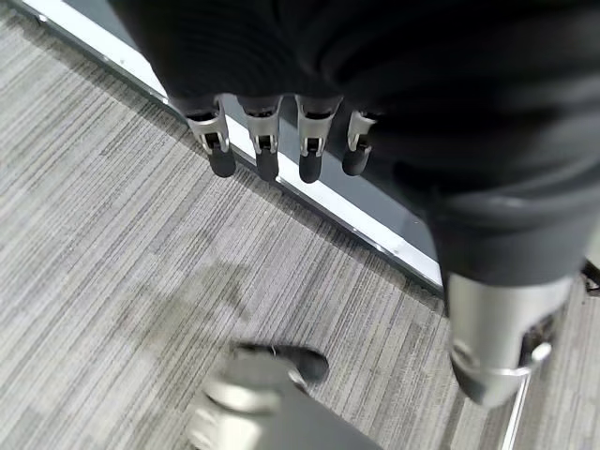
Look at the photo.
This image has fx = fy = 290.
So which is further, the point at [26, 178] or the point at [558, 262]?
My answer is the point at [26, 178].
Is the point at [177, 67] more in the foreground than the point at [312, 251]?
yes
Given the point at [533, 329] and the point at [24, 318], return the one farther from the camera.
The point at [24, 318] is deeper.
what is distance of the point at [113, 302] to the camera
That's 55.2 cm.
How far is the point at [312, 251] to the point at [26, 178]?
Roughly 57.5 cm.
